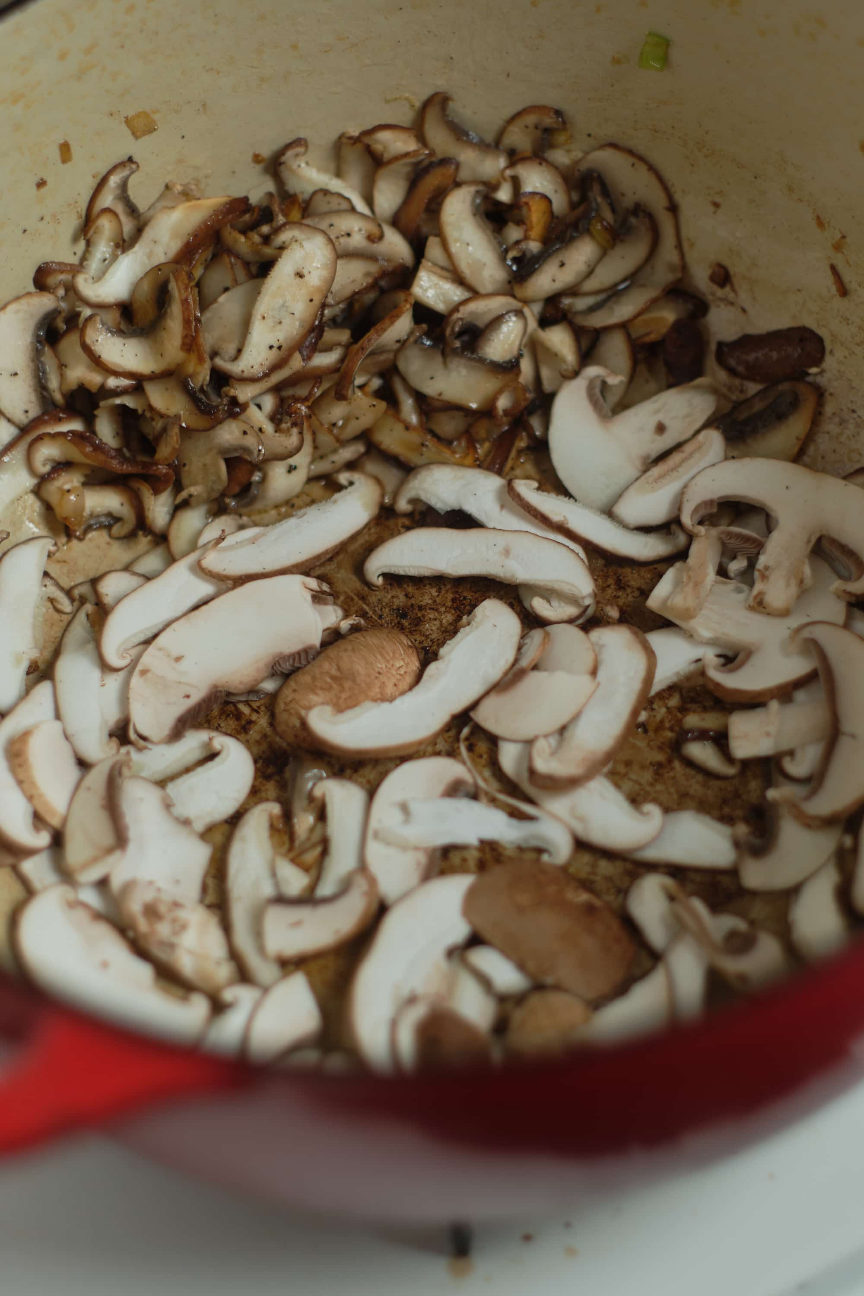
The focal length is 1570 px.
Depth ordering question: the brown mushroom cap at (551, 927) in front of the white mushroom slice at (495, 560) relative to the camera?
Yes
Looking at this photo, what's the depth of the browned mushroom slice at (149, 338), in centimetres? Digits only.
37.3
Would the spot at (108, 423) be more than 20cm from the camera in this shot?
Yes
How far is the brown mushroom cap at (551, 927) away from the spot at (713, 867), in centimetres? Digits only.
4.3
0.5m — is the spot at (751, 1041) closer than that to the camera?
Yes
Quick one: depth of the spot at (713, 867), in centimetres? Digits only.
34.7
